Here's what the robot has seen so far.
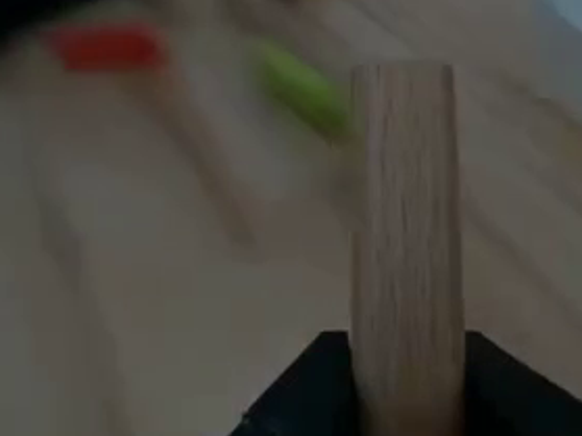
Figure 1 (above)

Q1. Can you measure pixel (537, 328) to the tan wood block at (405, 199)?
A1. 7 inches

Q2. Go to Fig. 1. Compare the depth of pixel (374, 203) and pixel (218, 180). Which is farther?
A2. pixel (218, 180)

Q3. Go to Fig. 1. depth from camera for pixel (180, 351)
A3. 11 inches

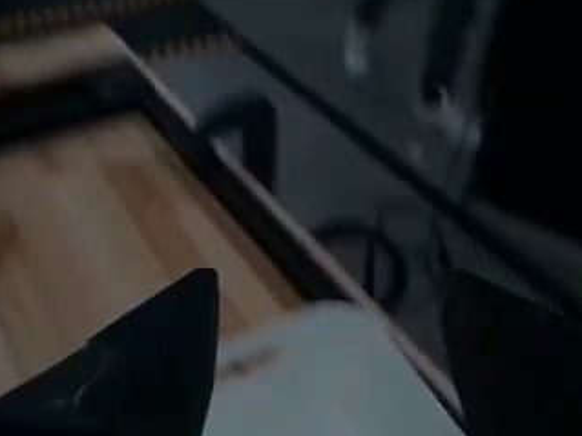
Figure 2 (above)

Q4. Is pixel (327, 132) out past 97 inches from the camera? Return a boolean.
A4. false

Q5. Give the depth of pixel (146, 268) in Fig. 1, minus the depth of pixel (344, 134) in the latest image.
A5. -63 inches

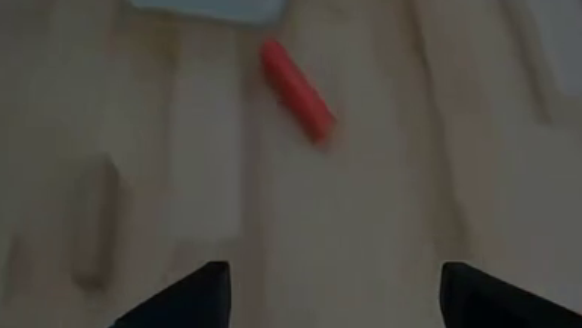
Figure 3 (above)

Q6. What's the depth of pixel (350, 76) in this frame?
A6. 14 inches

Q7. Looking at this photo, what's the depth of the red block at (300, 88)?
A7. 13 inches

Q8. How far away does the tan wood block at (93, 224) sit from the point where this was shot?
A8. 11 inches

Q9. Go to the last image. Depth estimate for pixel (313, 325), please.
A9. 11 inches

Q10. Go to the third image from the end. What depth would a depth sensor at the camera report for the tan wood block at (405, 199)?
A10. 4 inches

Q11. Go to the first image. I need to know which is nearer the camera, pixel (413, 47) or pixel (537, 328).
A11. pixel (537, 328)

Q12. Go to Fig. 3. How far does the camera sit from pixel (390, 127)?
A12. 13 inches

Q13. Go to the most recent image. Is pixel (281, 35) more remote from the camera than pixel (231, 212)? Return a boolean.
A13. true

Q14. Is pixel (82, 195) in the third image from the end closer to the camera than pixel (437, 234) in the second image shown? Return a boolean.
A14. true

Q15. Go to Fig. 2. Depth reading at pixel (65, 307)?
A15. 15 inches

